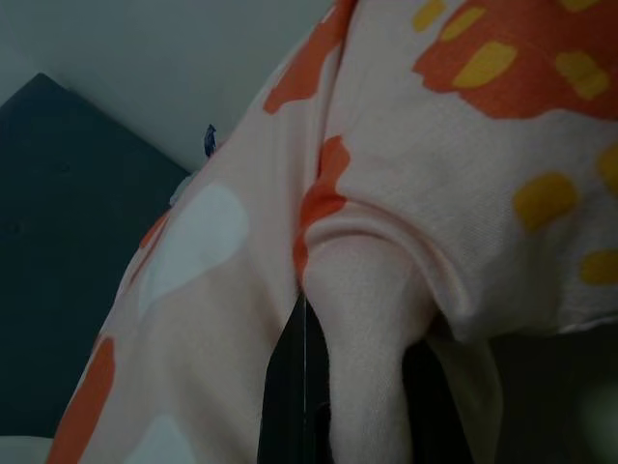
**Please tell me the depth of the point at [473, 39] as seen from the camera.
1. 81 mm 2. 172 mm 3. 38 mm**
1

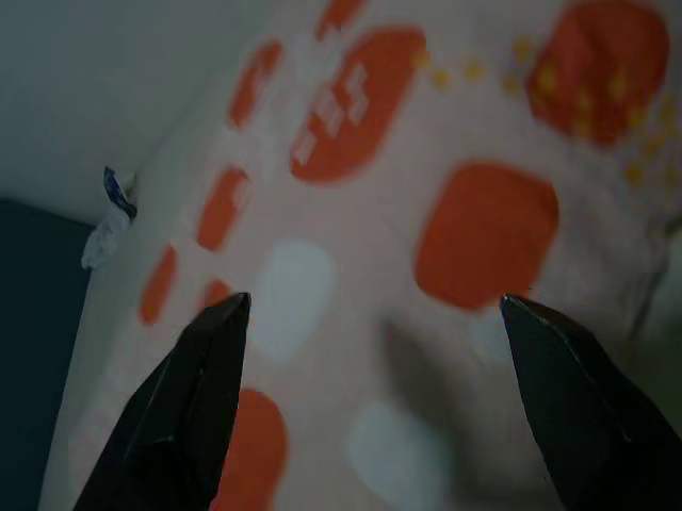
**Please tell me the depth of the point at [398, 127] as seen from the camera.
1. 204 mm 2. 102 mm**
1

